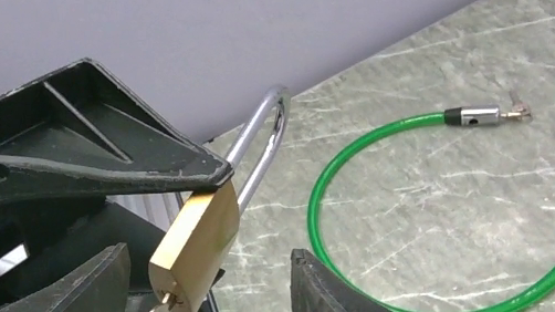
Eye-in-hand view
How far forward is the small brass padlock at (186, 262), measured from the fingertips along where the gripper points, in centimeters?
0.9 cm
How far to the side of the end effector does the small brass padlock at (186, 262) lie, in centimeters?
0.8 cm to the left
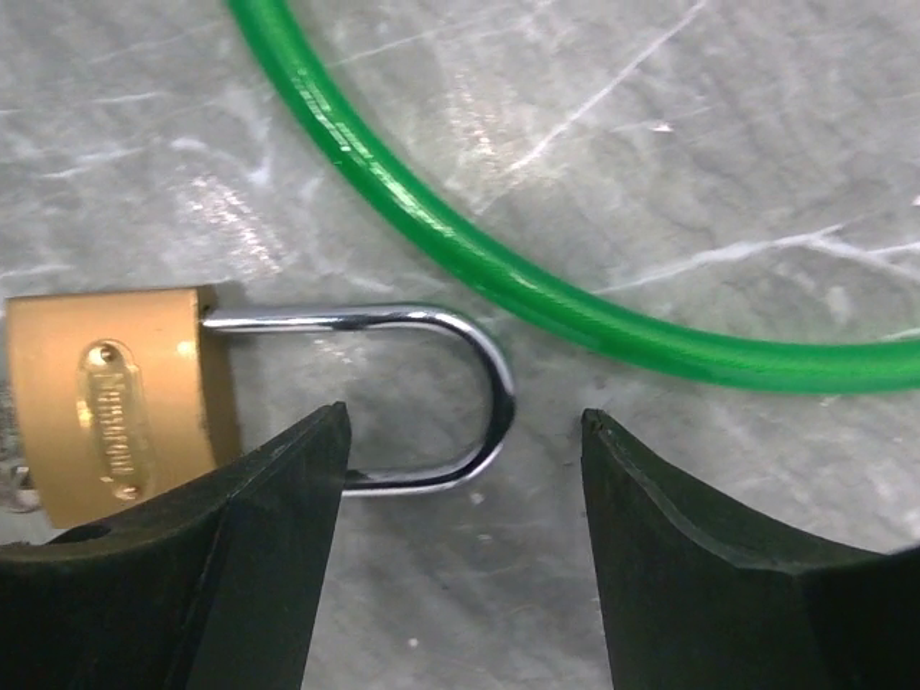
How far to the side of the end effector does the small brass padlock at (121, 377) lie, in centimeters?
7.5 cm to the left
